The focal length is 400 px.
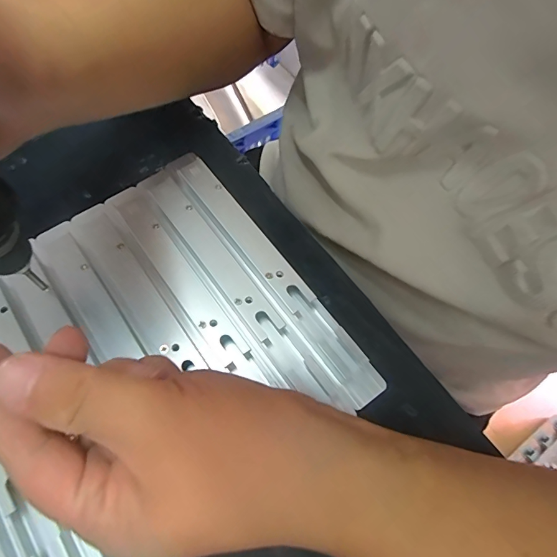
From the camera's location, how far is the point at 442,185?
9.54 inches

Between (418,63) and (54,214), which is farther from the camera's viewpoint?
(54,214)

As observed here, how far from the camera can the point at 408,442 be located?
168 millimetres

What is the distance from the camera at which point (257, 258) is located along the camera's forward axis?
258 mm

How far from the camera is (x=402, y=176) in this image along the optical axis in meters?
0.255

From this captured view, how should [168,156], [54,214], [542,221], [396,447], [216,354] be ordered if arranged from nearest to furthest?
[396,447] < [542,221] < [216,354] < [54,214] < [168,156]

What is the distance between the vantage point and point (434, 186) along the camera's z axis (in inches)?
9.64

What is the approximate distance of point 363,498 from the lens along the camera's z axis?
0.135 m

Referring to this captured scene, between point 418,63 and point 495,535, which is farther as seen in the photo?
point 418,63

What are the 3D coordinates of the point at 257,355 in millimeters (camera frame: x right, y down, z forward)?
(-14, 48, 244)

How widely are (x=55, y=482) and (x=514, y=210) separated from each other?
9.13 inches

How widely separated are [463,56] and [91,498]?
0.785 feet

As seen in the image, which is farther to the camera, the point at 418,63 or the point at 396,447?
the point at 418,63

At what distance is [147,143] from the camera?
30.9cm

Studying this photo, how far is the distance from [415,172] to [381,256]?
0.054m

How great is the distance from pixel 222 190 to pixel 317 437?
0.615ft

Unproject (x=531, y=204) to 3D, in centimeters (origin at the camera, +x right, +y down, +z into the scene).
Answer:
(12.2, -3.5, 20.0)

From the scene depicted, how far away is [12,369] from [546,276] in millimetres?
227

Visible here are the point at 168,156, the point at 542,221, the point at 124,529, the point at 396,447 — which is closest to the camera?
the point at 124,529

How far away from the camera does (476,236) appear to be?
221mm

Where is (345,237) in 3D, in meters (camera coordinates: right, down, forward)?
(0.045, -0.028, 0.278)

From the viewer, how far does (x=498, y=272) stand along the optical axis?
216 mm

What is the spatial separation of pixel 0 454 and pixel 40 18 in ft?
0.565
